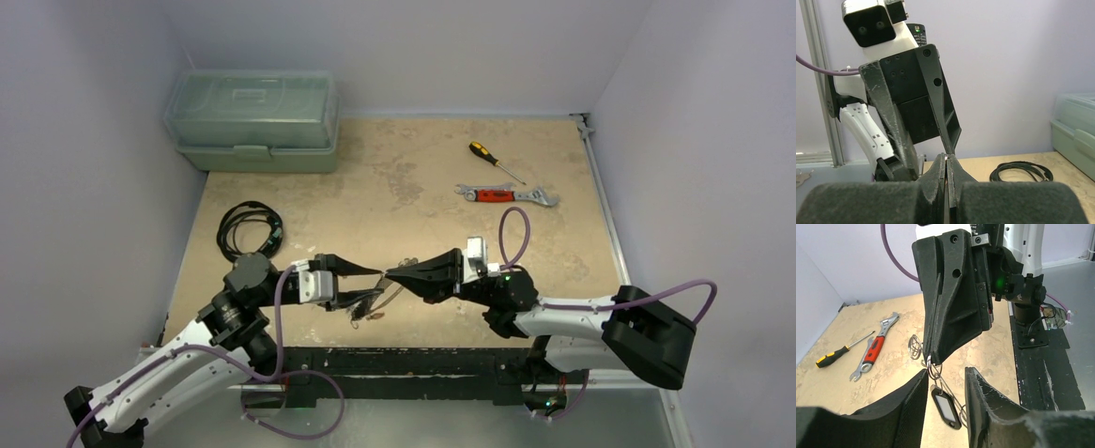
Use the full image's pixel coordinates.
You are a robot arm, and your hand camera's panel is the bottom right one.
Input: What's the depth of the surface at x=999, y=282 in this frame in mm?
Output: The depth is 296 mm.
Input: Estimate the distance that separates the surface at x=877, y=313 and the surface at x=1032, y=270. Report lengths in mm.
Output: Just about 596 mm.
Input: What depth does the camera see the surface at x=885, y=288 at in mm?
Output: It's roughly 880 mm from the lens.
Input: Check whether the distance from the camera to the surface at x=1032, y=270 exceeds 900 mm. (Y/N)
Output: N
Input: How far is the surface at x=955, y=283 from where the picture was taken in mm?
Output: Depth: 169 mm.
Input: Range to the surface at x=1069, y=290 in mm?
Output: 560 mm.
Input: What's the camera's distance to the surface at x=850, y=254 in mm?
Output: About 790 mm from the camera.
Input: Give the depth of the surface at x=877, y=313 relative to the camera. Report lengths in mm.
Output: I'd estimate 794 mm.
